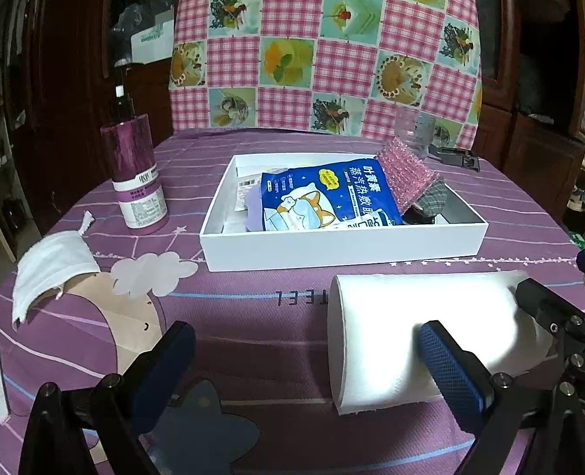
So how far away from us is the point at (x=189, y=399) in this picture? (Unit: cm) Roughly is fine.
Around 13 cm.
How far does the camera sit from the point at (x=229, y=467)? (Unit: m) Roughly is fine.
Around 0.10 m.
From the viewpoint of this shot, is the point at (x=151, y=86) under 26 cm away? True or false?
False.
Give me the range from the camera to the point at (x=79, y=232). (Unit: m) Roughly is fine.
Around 0.28 m.
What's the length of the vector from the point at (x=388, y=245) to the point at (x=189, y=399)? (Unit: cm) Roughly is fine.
Around 19 cm.
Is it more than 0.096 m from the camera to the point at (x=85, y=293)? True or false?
True.
